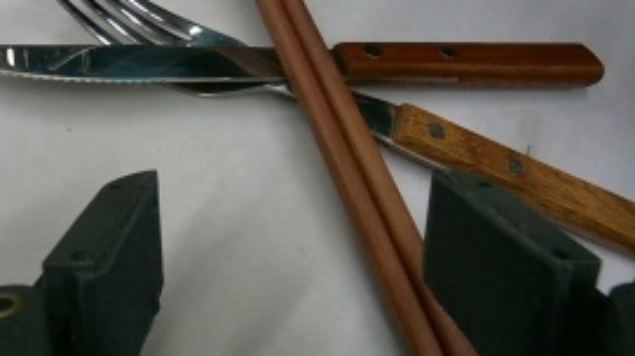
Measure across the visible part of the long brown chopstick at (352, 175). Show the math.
Real span ≈ 1.4 cm
Edge pixels: (335, 184), (382, 161)
Span in the image = √((382 - 335)² + (184 - 161)²) = 52 px
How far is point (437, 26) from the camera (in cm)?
17.9
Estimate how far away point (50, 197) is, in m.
0.125
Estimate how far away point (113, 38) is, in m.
0.141
